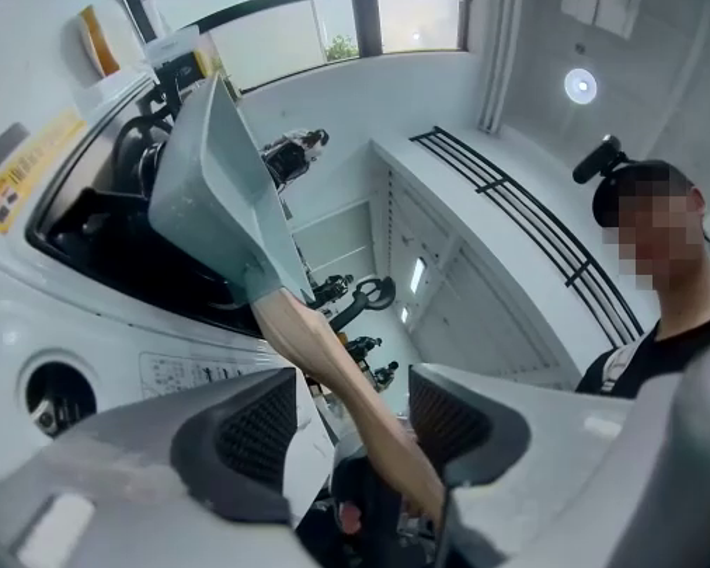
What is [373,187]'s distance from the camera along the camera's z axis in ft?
12.62

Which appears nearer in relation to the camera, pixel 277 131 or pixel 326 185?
pixel 277 131

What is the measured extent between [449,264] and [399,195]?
63.94 inches

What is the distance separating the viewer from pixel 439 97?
102.88 inches

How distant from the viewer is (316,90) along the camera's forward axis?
2058 mm

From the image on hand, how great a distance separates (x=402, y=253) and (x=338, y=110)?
330.9cm

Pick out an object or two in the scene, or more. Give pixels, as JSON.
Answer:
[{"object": "person", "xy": [661, 275]}]

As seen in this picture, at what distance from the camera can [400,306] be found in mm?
6062

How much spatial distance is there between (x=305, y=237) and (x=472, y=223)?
3.24 m

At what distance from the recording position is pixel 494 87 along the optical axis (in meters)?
2.38

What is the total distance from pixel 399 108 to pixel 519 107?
222.2 cm

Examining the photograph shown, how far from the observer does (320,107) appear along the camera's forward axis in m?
2.27

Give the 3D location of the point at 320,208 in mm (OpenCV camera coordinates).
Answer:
(-655, -1437, 3807)

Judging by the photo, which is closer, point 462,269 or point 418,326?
point 462,269

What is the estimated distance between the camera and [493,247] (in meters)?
1.99

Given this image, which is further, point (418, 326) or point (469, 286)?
point (418, 326)

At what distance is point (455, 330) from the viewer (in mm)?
3916

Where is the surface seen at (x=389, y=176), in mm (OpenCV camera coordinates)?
(672, -2051, 3677)
